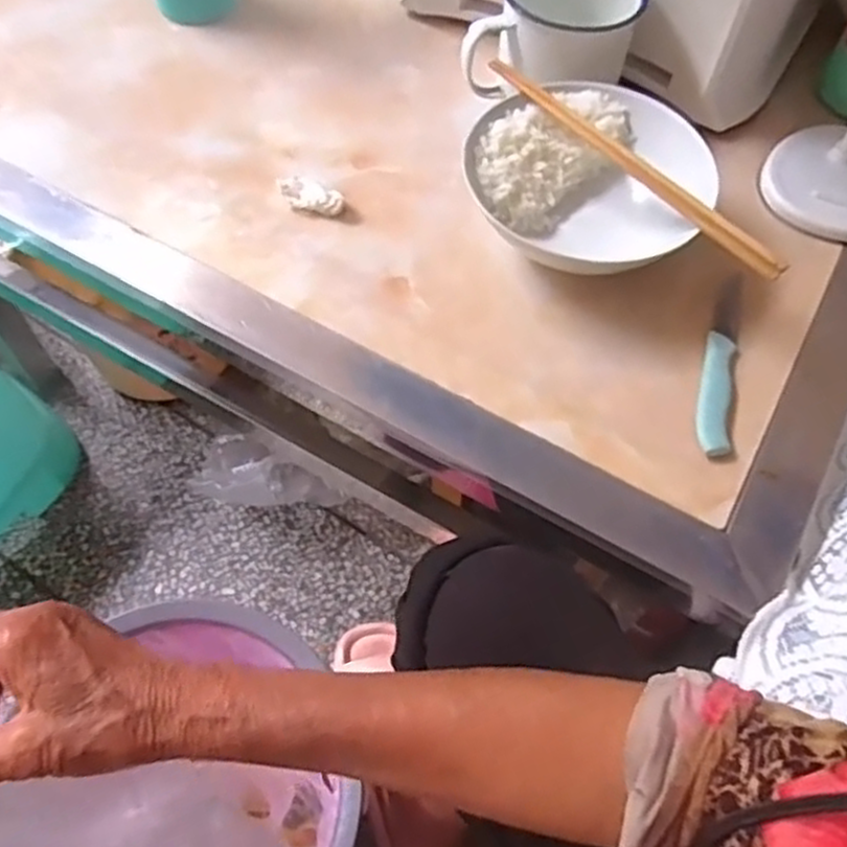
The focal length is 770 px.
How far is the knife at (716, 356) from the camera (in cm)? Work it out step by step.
Edge pixels: (724, 283), (715, 460)
Physical size parallel to the image plane ~ 10.9 cm
Size in the image = sqrt((724 - 715)**2 + (460 - 283)**2) = 177 px
Depth = focal length * physical size / size in the image = 770 * 10.9 / 177 = 47.4 cm
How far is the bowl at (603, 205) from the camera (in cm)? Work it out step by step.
Edge pixels: (464, 178), (720, 180)
Physical size parallel to the image plane ~ 16.7 cm
Size in the image = sqrt((720 - 464)**2 + (180 - 178)**2) = 256 px
Depth = focal length * physical size / size in the image = 770 * 16.7 / 256 = 50.2 cm
